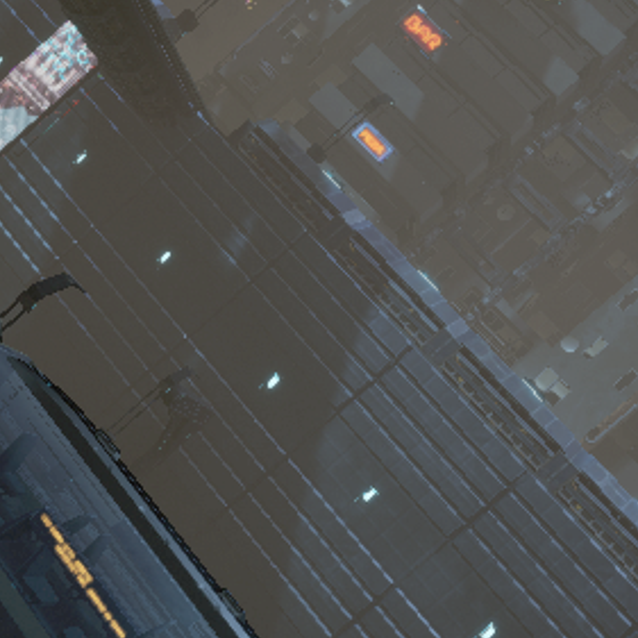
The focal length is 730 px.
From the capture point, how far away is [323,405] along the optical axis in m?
26.2

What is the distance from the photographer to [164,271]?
29.0m

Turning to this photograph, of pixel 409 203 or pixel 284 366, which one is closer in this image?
pixel 284 366

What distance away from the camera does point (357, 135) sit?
40.1 m

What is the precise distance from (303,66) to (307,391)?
24303mm

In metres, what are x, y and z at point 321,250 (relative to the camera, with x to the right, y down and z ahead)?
(0.09, -2.29, 27.93)

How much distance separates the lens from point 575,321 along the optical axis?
1684 inches

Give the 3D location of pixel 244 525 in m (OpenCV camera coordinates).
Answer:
(-2.70, 7.46, 25.19)

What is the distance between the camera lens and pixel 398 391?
2574cm

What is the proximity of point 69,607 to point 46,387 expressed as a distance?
3.07m

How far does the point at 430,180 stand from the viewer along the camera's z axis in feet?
128

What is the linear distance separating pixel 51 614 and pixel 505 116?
116 ft

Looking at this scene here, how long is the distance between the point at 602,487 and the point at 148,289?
1832cm

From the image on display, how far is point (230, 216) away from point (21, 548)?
20.5 meters

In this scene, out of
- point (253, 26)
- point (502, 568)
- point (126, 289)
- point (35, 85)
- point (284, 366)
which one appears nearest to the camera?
point (502, 568)

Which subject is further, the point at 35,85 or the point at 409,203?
the point at 409,203

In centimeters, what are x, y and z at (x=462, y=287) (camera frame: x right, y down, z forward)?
(767, -142, 3984)

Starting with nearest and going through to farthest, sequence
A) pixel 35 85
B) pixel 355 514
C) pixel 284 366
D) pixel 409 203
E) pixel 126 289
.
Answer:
1. pixel 355 514
2. pixel 284 366
3. pixel 126 289
4. pixel 35 85
5. pixel 409 203

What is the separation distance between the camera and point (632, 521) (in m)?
23.6

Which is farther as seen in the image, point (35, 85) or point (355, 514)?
point (35, 85)

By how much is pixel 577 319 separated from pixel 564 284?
2.21 metres

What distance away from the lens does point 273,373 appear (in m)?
26.9

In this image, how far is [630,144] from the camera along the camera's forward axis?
4097 centimetres
